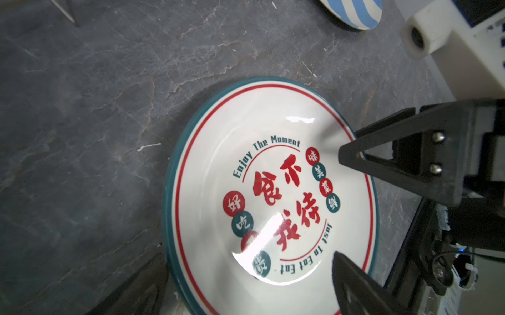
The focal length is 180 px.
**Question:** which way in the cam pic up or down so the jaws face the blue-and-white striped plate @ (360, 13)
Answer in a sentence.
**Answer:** The gripper should go up.

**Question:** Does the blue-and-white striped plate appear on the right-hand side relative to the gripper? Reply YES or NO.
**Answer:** YES.

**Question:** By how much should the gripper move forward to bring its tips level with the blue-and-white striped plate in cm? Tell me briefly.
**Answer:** Approximately 28.4 centimeters.

